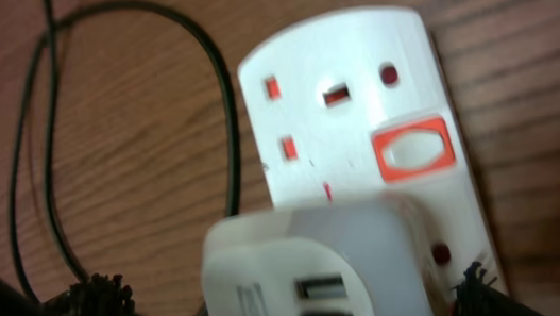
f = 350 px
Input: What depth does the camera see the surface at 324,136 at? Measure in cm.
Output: 11.3
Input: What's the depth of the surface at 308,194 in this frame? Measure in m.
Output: 0.117
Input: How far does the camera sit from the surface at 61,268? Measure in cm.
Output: 26.1
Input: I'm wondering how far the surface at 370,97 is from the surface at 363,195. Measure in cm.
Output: 3.0
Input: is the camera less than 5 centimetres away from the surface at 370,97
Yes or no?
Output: no
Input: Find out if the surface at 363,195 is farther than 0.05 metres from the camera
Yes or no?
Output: yes
